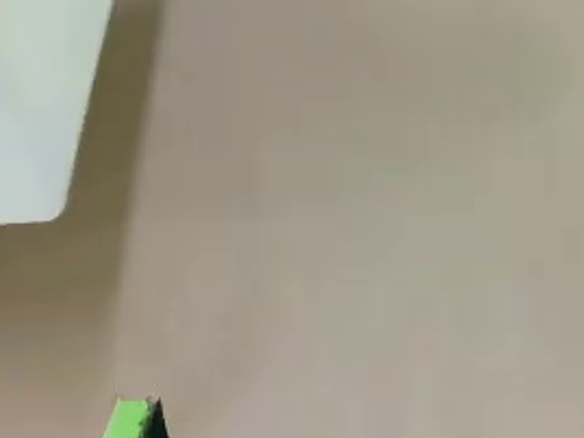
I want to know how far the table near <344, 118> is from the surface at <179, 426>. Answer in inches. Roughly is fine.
10 in.
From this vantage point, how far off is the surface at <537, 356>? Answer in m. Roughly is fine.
0.49 m.
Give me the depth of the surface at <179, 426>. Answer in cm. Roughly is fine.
50 cm.
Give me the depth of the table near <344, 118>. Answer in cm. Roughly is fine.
60 cm.
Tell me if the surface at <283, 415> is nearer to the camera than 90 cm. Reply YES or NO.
YES.
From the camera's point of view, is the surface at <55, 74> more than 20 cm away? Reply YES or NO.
YES.
